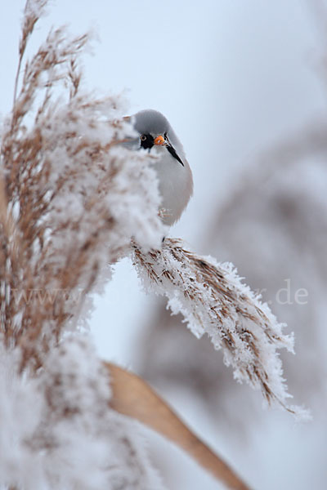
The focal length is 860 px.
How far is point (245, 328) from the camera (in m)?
0.338
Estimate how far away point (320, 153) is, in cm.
48.7
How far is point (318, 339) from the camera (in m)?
0.484
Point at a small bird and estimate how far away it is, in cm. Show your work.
Position in the image: (166, 162)
Edge pixels: (149, 109), (179, 218)
Span in pixels = √((179 − 149)² + (218 − 109)²) = 113 px
True span ≈ 6.5 cm
Depth = focal length × true span / span in pixels = 860 × 6.5 / 113 = 49.5 cm
